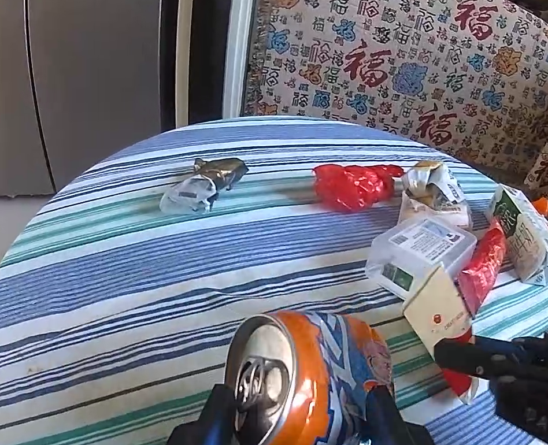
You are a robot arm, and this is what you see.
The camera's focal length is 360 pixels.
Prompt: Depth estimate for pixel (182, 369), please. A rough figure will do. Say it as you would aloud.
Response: one hundred ninety-two millimetres

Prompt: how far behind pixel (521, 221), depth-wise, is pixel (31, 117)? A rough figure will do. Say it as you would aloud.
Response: five hundred seventy-eight millimetres

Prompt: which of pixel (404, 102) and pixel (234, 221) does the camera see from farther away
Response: pixel (404, 102)

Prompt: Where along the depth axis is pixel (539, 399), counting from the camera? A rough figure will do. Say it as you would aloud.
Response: one hundred millimetres

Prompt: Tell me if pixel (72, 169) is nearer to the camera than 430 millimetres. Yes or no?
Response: no

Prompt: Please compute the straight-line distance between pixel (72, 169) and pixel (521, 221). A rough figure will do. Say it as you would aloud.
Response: one thousand one hundred sixty-one millimetres

